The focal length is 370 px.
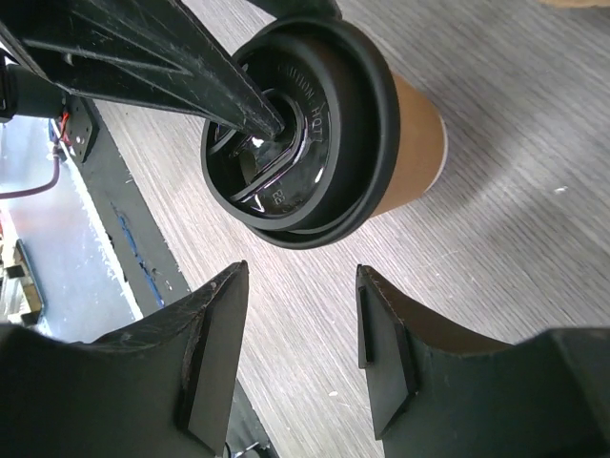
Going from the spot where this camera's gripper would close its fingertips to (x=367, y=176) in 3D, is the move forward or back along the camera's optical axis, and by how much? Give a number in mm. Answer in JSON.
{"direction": "back", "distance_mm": 28}

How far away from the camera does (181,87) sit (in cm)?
12.6

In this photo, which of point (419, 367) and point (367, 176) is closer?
point (419, 367)

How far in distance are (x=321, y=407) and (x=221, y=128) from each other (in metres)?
0.221

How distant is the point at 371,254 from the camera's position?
0.236m

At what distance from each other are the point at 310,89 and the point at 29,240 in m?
0.802

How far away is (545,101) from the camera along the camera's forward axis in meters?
0.168

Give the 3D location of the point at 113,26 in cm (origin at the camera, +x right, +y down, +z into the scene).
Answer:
(-5.5, -5.8, 10.6)

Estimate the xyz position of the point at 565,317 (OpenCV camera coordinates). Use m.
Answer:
(0.121, 0.041, 0.172)

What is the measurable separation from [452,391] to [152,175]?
400mm

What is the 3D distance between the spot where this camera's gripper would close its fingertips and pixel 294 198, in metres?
0.035

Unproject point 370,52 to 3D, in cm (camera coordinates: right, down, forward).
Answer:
(2.0, -5.6, 11.8)

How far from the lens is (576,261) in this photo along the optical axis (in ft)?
0.549

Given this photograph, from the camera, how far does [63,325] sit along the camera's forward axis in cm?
64.2

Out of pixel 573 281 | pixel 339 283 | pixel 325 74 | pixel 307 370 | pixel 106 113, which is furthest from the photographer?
pixel 106 113

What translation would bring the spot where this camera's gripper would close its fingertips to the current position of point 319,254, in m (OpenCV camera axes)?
(0.012, 0.000, 0.113)

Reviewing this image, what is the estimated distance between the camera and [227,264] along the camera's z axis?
1.085 ft

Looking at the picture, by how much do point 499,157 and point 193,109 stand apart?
14.4 cm

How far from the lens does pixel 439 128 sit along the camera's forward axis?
7.19 inches

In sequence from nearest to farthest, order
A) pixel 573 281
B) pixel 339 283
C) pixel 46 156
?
pixel 573 281 → pixel 339 283 → pixel 46 156

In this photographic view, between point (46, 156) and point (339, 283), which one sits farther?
point (46, 156)

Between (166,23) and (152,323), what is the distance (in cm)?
7.6

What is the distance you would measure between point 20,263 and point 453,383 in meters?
0.917

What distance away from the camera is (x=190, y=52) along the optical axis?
10.3 cm

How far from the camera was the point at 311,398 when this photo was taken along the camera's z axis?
0.927 ft

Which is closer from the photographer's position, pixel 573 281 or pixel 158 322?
pixel 158 322

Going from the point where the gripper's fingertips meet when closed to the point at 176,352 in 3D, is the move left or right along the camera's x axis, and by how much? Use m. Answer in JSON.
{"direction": "left", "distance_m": 0.022}
